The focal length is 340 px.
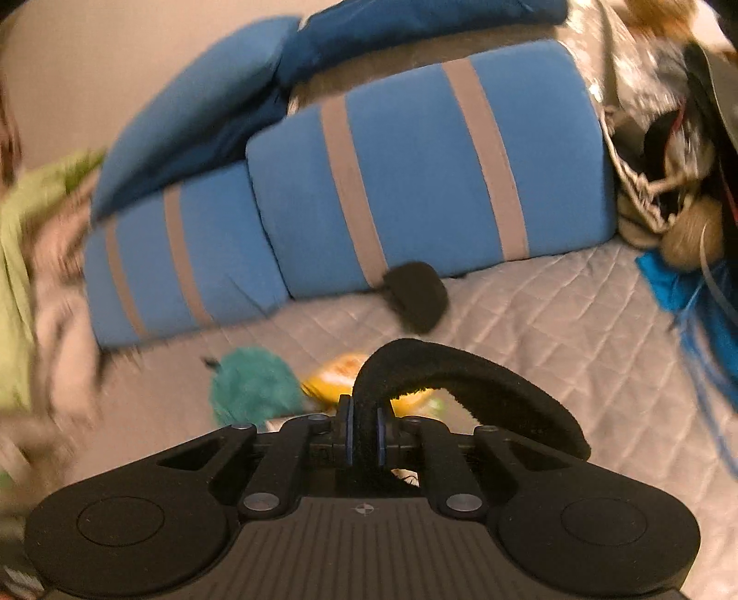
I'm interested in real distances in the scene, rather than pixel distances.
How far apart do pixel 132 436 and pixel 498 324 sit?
0.638 m

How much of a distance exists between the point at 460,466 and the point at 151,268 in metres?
0.766

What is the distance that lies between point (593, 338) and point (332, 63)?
1.947 ft

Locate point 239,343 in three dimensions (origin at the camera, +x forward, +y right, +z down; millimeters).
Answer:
(621, -237, 43)

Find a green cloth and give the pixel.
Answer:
(23, 231)

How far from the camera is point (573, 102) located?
0.355 meters

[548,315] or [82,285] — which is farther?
[82,285]

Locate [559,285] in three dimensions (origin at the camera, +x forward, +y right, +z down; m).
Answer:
(0.407, 0.258, -0.046)

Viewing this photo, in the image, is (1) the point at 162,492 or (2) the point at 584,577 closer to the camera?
(2) the point at 584,577

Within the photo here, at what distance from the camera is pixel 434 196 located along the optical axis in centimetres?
47.0

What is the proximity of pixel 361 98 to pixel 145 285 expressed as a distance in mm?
589

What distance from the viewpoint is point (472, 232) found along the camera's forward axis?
478 millimetres

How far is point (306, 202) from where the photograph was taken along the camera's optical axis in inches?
21.07

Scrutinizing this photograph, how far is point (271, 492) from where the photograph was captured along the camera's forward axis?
5.8 centimetres

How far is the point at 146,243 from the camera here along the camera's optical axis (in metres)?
0.628

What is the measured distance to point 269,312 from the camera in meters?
0.645

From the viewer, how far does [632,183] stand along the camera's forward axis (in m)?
0.339

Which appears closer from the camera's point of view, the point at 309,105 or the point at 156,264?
the point at 309,105
